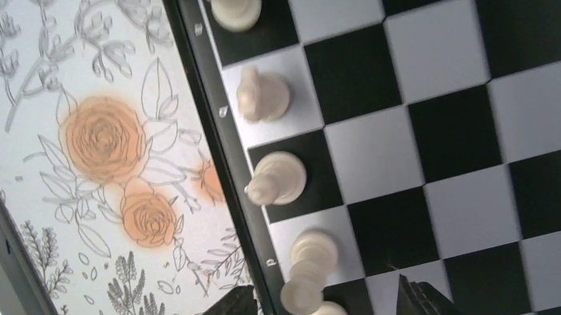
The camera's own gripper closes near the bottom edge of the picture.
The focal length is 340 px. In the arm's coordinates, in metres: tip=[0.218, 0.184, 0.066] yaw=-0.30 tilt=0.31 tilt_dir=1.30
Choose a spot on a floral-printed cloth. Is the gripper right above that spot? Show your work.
Floral-printed cloth: at (104, 175)
Where the gripper would land: (336, 258)
Error right in the picture ≈ -0.108 m
Error up in the picture ≈ 0.030 m
Picture right, in the arm's axes = (cos(yaw), sin(yaw)) = (cos(-0.30), sin(-0.30)) = (0.955, -0.296)
Picture up, in the arm's axes = (-sin(yaw), cos(yaw)) = (0.296, 0.955)
Move = error right × picture right + error up × picture up = -0.108 × (0.955, -0.296) + 0.030 × (0.296, 0.955) = (-0.094, 0.061) m
Goal = tip + move = (0.218, 0.184) + (-0.094, 0.061) = (0.124, 0.245) m
Length of the move = √((-0.094)² + 0.061²) = 0.112 m
Lined up (within 0.02 m)? 0.112 ≥ 0.02, so no
